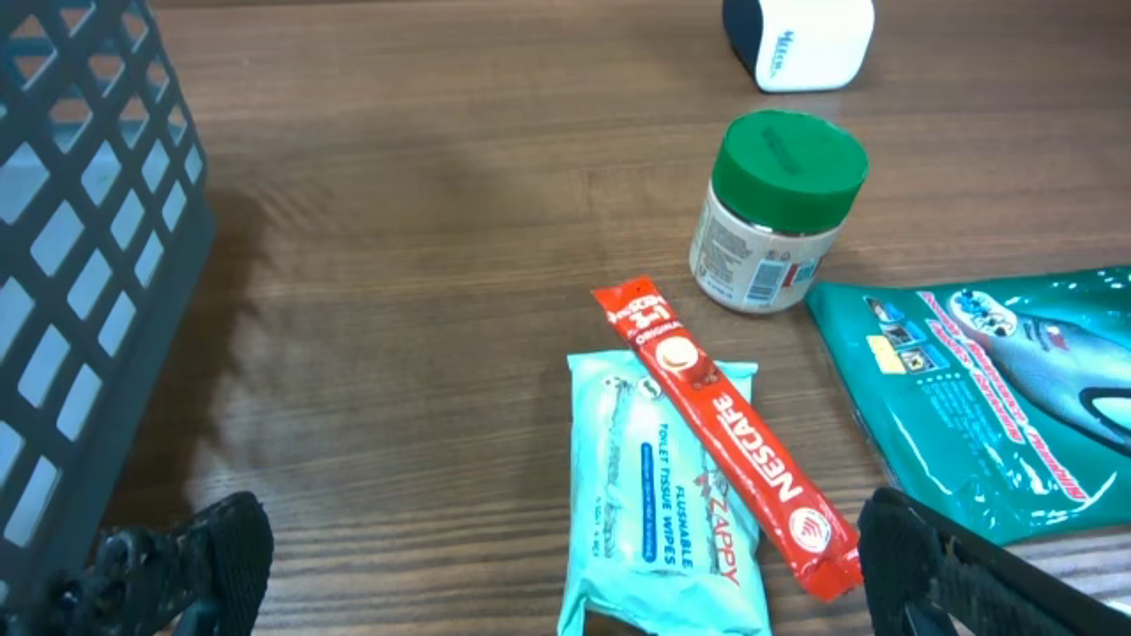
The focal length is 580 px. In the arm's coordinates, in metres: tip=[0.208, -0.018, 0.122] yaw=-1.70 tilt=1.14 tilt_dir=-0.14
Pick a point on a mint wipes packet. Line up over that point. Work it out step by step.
Mint wipes packet: at (665, 575)
Going straight down, the gripper lands: below the image
Error right in the image ~ 0.037 m
Error up in the image ~ 0.020 m
Image right, in the arm's axes = (cos(yaw), sin(yaw)) = (cos(-1.70), sin(-1.70)) = (-0.129, -0.992)
Image up, in the arm's axes = (-sin(yaw), cos(yaw)) = (0.992, -0.129)
Move = error right * image right + error up * image up = 0.037 * (-0.129, -0.992) + 0.020 * (0.992, -0.129) = (0.015, -0.039) m
Target = tip + move = (0.208, -0.018) + (0.015, -0.039) = (0.223, -0.057) m
Length of the move = sqrt(0.015**2 + (-0.039)**2) = 0.042 m
Already lined up (within 0.02 m)? 0.042 >= 0.02, so no
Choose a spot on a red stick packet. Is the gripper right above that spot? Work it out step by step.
Red stick packet: at (810, 532)
Going straight down, the gripper lands: below the image
Error right in the image ~ 0.088 m
Error up in the image ~ 0.035 m
Image right, in the arm's axes = (cos(yaw), sin(yaw)) = (cos(-1.70), sin(-1.70)) = (-0.129, -0.992)
Image up, in the arm's axes = (-sin(yaw), cos(yaw)) = (0.992, -0.129)
Move = error right * image right + error up * image up = 0.088 * (-0.129, -0.992) + 0.035 * (0.992, -0.129) = (0.023, -0.092) m
Target = tip + move = (0.208, -0.018) + (0.023, -0.092) = (0.231, -0.110) m
Length of the move = sqrt(0.023**2 + (-0.092)**2) = 0.095 m
Lined up (within 0.02 m)? 0.095 >= 0.02, so no
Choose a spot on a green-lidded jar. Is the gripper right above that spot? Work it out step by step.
Green-lidded jar: at (790, 165)
Going straight down, the gripper lands: below the image
Error right in the image ~ 0.100 m
Error up in the image ~ 0.179 m
Image right, in the arm's axes = (cos(yaw), sin(yaw)) = (cos(-1.70), sin(-1.70)) = (-0.129, -0.992)
Image up, in the arm's axes = (-sin(yaw), cos(yaw)) = (0.992, -0.129)
Move = error right * image right + error up * image up = 0.100 * (-0.129, -0.992) + 0.179 * (0.992, -0.129) = (0.165, -0.122) m
Target = tip + move = (0.208, -0.018) + (0.165, -0.122) = (0.373, -0.140) m
Length of the move = sqrt(0.165**2 + (-0.122)**2) = 0.205 m
Lined up (within 0.02 m)? 0.205 >= 0.02, so no
